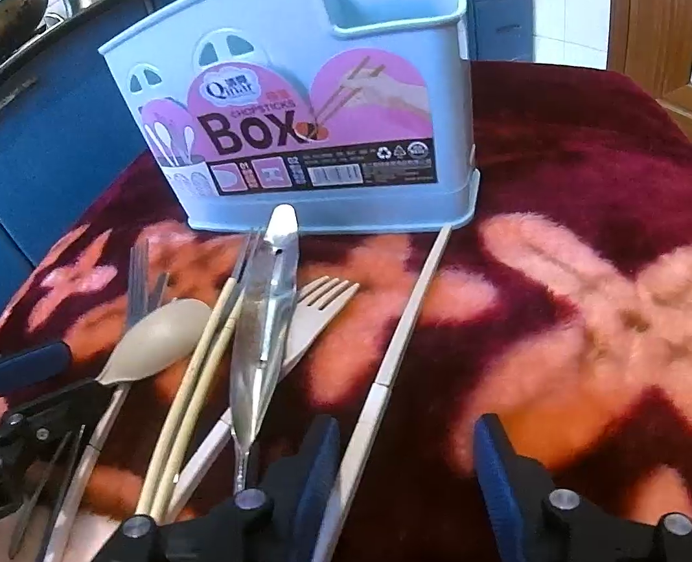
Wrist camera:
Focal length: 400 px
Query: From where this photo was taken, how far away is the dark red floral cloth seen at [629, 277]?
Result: ~145 millimetres.
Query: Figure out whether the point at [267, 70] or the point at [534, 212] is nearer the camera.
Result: The point at [267, 70].
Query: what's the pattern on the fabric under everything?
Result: large flower-like shapes
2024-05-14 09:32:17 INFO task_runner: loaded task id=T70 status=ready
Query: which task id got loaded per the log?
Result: The log shows task id T70 was loaded.
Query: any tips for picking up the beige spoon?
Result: Grip it gently by the handle and lift slowly so the utensils next to it don't get dragged along.
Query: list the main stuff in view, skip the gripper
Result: blue plastic holder, chopsticks, spoon, forks, knife, patterned cloth
